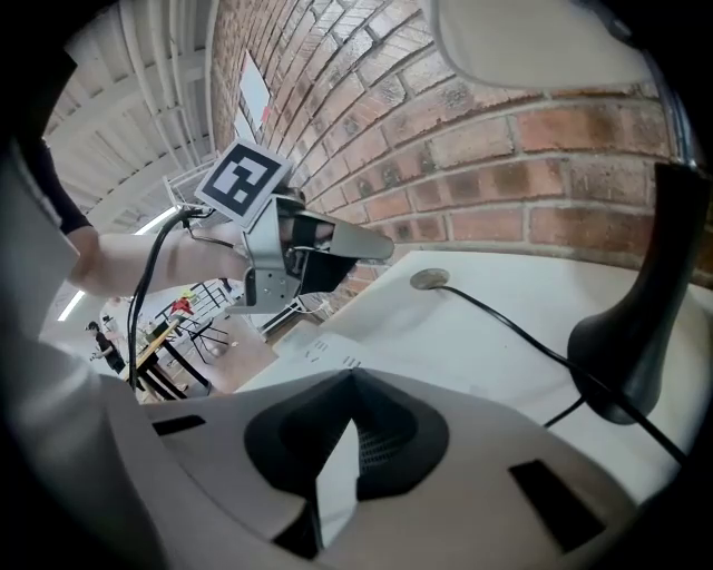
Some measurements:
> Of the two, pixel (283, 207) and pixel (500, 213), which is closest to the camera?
Pixel (283, 207)
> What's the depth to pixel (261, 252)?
116 mm
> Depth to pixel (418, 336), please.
158 mm
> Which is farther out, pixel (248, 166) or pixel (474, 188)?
Pixel (474, 188)
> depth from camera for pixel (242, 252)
116 mm
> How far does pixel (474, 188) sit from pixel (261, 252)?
275 mm
